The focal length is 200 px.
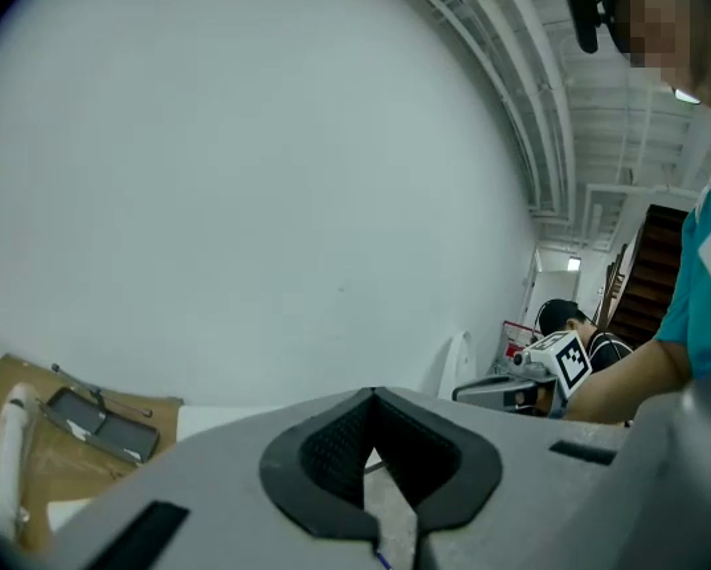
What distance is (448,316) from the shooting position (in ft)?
3.39

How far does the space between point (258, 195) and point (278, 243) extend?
0.421 feet

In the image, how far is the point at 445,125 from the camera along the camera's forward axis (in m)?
0.75

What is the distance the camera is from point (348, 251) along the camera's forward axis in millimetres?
616

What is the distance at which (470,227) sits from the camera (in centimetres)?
100.6

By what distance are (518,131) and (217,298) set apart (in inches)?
84.07

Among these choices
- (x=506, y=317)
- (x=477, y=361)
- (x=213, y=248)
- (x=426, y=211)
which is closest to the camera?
(x=213, y=248)

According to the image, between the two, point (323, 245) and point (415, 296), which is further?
point (415, 296)

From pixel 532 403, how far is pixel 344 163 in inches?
26.58

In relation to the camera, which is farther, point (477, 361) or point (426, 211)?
point (477, 361)

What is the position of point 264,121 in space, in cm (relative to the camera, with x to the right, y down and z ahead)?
(-23.1, -40.8, 39.8)

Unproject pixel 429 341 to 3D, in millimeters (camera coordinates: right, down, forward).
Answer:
(385, 294, 974)

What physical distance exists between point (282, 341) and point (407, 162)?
29.51 inches

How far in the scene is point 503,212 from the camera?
1.28m

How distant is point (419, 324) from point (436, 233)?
42.1cm

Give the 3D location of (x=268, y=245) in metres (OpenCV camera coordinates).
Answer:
(-0.221, -0.100, 0.483)

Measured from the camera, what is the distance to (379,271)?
698 mm

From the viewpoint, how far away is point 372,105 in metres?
0.54

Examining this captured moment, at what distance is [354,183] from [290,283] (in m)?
0.35

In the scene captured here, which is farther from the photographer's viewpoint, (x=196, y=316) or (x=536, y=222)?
(x=536, y=222)

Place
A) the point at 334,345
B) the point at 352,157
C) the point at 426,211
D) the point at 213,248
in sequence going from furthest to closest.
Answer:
1. the point at 426,211
2. the point at 334,345
3. the point at 352,157
4. the point at 213,248

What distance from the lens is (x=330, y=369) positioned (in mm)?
660

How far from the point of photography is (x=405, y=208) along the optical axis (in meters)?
0.71
